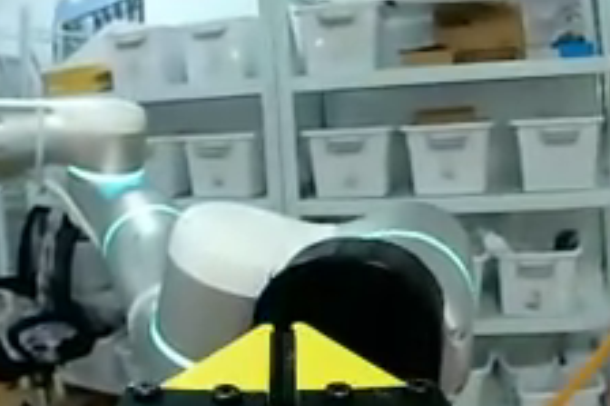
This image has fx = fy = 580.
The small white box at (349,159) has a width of 26 centimeters.
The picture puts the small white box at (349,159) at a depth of 187 centimeters.
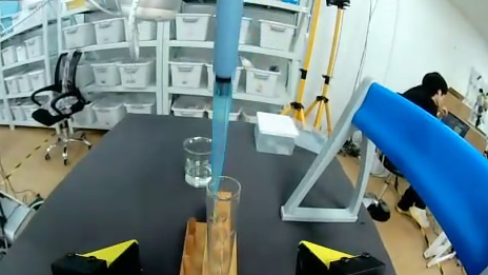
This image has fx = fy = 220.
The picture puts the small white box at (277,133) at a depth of 55 centimeters.
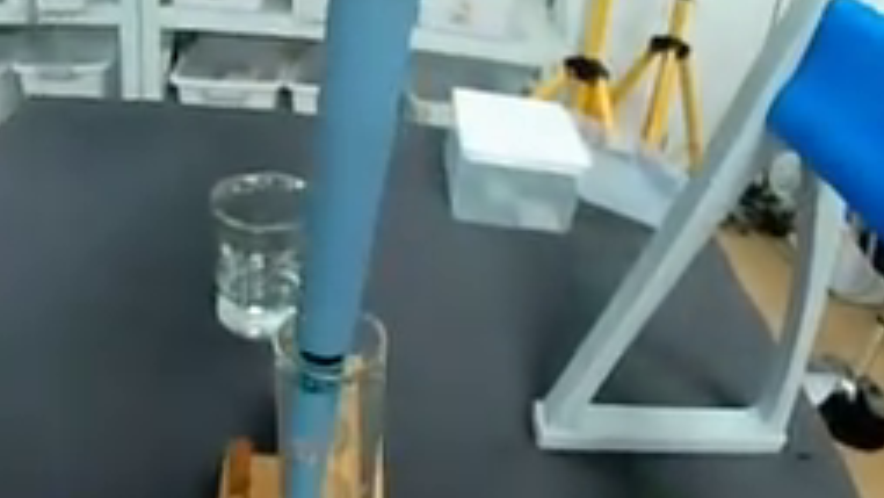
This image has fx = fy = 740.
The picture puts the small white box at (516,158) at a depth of 55 centimeters.
